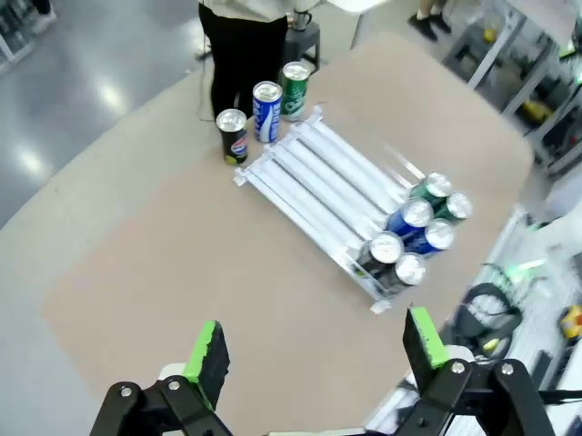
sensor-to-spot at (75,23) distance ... 6.8ft
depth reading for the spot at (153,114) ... 5.7ft
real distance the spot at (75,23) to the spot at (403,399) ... 11.0ft
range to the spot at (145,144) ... 5.5ft
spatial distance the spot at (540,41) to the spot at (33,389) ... 16.8ft
